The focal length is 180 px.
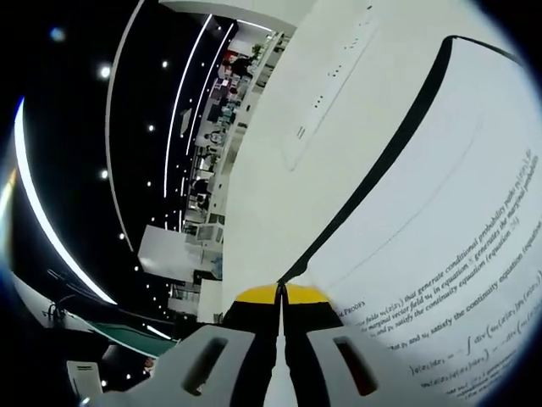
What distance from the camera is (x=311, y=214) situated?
16.1 centimetres

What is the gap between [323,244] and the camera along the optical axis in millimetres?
118

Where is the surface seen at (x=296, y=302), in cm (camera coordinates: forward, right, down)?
(8.3, 1.0, 4.9)

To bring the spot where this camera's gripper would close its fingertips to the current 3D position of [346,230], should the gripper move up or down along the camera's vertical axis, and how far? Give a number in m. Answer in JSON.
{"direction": "up", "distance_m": 0.048}

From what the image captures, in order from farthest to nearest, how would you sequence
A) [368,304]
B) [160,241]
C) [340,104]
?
1. [160,241]
2. [340,104]
3. [368,304]

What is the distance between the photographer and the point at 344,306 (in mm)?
85

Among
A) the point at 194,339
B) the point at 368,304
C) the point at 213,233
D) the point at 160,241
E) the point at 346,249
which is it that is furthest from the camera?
the point at 160,241

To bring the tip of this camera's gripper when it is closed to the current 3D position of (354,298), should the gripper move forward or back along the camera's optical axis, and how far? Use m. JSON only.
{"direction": "back", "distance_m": 0.045}

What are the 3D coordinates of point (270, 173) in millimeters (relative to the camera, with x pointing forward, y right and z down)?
(299, -13, -58)

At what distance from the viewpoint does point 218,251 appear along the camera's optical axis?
126.71 inches

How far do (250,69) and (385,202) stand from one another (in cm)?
301.6

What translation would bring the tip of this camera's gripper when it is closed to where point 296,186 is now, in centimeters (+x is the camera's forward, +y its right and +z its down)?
(7.4, 1.7, -8.6)

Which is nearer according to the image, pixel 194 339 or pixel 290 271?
pixel 194 339

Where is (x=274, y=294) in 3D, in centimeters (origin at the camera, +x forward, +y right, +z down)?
(9.1, -0.2, 4.8)

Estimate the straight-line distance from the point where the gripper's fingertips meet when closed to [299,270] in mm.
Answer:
31

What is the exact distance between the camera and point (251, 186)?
40.4cm

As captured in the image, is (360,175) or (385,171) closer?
(385,171)

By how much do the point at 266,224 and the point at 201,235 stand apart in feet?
10.163

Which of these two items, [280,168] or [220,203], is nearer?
[280,168]

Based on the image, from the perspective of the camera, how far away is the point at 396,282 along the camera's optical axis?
6.2 cm

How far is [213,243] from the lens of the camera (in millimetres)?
3103

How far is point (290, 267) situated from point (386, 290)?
0.372 ft

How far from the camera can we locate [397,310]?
56mm

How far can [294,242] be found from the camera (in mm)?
177

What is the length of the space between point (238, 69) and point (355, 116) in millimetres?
4335
